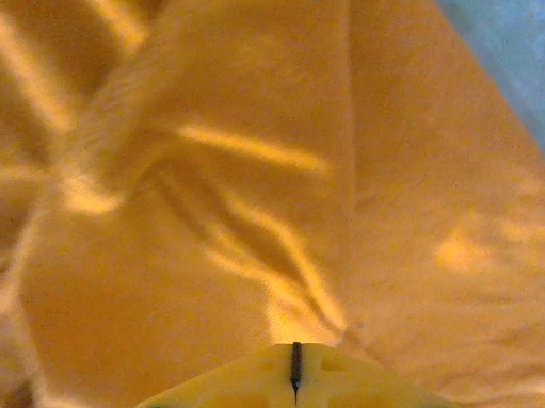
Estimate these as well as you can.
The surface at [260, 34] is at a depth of 91 mm.
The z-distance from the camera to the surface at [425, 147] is 117 mm.
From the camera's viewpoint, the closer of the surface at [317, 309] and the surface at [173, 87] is the surface at [173, 87].
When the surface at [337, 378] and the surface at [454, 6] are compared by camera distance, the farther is the surface at [454, 6].
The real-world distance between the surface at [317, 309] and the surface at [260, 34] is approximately 77 mm.
